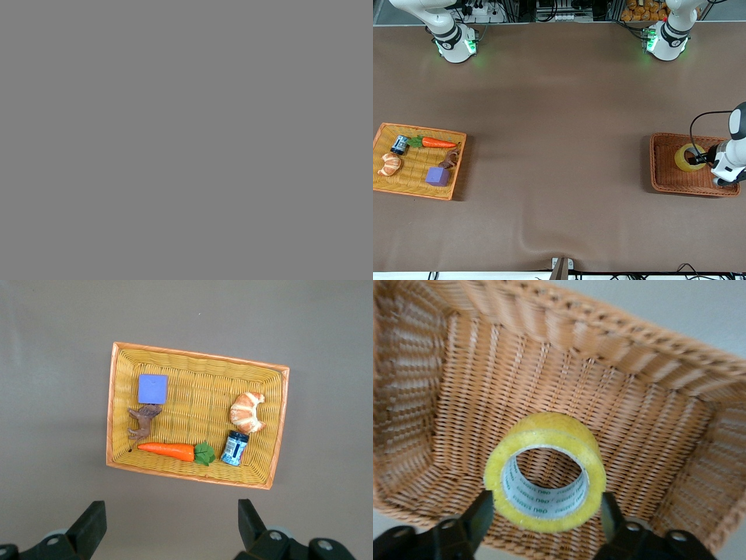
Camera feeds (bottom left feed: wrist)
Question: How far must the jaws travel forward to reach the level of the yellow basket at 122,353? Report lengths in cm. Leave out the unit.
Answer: 35.4

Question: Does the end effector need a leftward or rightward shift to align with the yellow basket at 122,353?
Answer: left

